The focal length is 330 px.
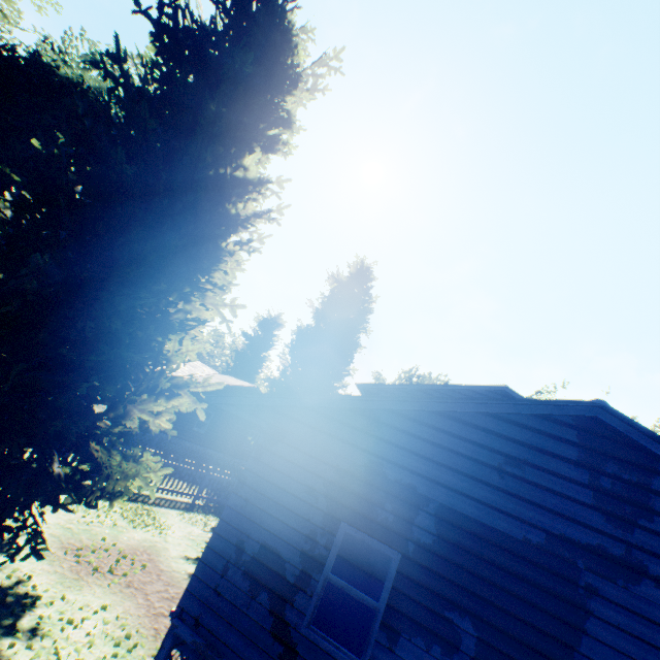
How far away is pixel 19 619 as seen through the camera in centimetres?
542

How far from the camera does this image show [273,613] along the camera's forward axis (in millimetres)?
5211

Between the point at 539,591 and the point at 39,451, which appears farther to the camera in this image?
the point at 39,451

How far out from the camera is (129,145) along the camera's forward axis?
703 centimetres

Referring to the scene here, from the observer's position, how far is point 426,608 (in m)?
4.79

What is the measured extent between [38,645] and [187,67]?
1043 cm

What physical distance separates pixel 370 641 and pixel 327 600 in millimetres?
5162

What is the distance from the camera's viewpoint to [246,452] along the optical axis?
27.3 m

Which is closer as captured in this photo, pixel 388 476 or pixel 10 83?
pixel 388 476

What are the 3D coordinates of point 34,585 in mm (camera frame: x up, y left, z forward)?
(-4786, 5540, 6188)

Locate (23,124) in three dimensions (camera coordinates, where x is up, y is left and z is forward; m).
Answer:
(17.33, 25.84, 27.80)

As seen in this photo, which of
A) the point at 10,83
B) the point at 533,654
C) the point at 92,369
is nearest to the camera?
the point at 533,654

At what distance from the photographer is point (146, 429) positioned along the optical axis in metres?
8.83

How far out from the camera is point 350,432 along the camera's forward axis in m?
6.16

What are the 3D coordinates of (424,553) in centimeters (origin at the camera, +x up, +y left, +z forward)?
(-344, -145, 509)

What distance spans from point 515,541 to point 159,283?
24.7 feet

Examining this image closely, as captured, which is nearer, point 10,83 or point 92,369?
point 92,369

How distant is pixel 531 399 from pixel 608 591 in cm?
259

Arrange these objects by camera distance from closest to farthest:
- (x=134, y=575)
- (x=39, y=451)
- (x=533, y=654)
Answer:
(x=533, y=654)
(x=39, y=451)
(x=134, y=575)

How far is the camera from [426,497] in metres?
5.40

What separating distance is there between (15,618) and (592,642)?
28.4ft

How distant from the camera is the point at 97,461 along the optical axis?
678 centimetres

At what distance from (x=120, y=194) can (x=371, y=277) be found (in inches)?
1278
